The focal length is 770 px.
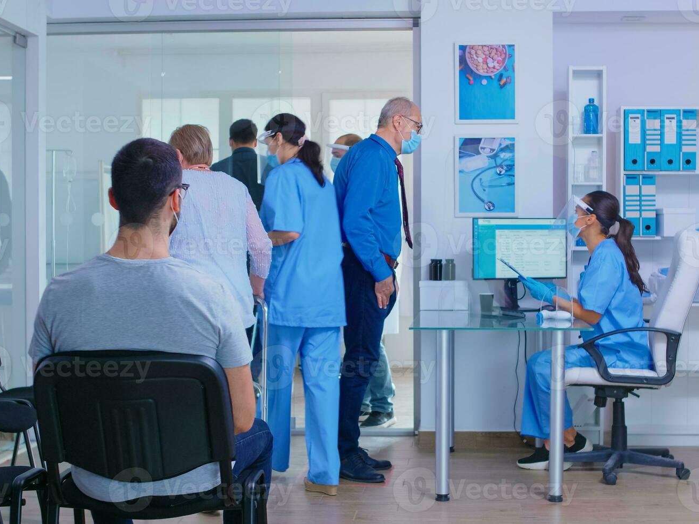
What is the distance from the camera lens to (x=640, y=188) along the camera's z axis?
4076mm

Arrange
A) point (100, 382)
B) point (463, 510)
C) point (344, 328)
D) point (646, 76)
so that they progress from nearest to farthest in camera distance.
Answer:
point (100, 382), point (463, 510), point (344, 328), point (646, 76)

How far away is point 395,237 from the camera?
3477 millimetres

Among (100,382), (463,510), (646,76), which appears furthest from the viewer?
(646,76)

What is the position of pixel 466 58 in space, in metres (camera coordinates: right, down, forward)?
(0.62, -1.09, 4.07)

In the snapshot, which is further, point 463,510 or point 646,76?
point 646,76

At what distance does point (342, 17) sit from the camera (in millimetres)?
4307

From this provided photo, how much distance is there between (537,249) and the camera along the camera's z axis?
152 inches

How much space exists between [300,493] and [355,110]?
213 centimetres

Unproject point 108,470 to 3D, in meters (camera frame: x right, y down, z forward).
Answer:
(-0.52, 0.45, 1.69)

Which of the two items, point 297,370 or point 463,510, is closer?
point 463,510

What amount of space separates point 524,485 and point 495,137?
1.81m

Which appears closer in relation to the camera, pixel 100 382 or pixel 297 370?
pixel 100 382

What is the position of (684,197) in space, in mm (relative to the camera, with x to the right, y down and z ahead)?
(1895, -365, 4253)

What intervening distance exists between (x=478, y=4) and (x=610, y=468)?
247cm

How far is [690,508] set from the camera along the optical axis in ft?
10.0

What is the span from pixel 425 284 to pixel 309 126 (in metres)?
1.28

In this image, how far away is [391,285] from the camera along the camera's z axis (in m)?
3.41

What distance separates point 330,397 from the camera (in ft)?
10.8

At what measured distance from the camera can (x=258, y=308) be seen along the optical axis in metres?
3.65

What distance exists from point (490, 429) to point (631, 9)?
2.41m

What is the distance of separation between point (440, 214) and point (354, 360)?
1075mm

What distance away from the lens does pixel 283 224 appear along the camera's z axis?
325 cm
